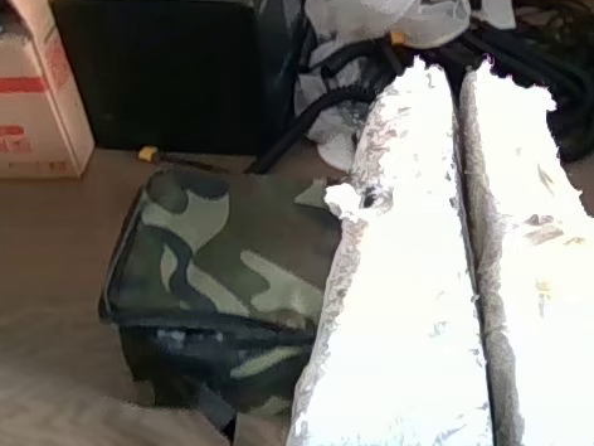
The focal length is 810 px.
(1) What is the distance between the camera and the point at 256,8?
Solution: 38.4 inches
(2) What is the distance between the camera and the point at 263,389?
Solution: 31.3 inches
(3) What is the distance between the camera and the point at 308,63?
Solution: 46.1 inches
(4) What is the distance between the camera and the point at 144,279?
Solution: 30.9 inches
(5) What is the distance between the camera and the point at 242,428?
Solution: 34.2 inches
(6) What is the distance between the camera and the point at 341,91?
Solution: 44.8 inches
